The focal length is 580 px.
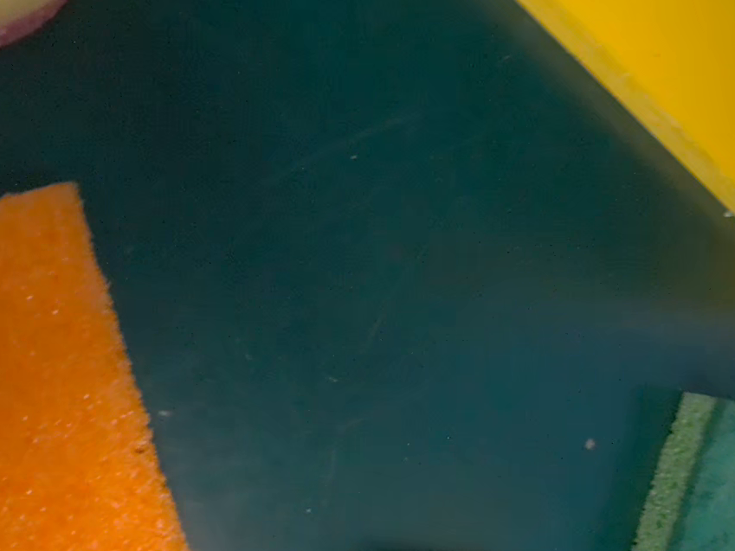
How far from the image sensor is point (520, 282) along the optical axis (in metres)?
0.263

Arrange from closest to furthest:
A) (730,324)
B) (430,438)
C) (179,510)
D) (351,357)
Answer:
1. (179,510)
2. (351,357)
3. (430,438)
4. (730,324)

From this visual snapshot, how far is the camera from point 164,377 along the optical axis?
165mm

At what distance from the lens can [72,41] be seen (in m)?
0.143

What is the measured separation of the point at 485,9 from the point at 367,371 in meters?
0.134

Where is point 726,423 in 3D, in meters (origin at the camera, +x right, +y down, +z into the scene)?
(0.165, 0.067, 0.331)

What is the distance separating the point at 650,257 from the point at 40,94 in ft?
0.924

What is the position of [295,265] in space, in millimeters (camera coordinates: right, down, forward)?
(-25, -2, 193)

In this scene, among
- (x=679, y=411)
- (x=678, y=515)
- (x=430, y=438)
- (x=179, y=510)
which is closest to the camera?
(x=179, y=510)

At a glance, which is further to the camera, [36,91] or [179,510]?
[179,510]

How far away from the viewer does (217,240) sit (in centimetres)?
17.4

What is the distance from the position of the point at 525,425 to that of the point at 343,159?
13.9 centimetres

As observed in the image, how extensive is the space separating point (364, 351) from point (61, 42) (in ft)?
0.445

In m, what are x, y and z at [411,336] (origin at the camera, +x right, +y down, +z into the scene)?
(0.014, 0.022, 0.227)

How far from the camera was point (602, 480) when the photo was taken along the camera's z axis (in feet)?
1.012

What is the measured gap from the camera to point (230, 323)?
7.03 inches

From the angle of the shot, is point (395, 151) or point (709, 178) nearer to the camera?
point (395, 151)

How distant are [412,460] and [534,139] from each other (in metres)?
0.130

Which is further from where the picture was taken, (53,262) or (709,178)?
(709,178)

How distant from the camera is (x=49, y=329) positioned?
0.118 m

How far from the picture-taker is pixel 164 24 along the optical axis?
15.9cm

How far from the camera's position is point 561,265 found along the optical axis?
0.278 m

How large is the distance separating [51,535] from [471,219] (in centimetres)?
18.1
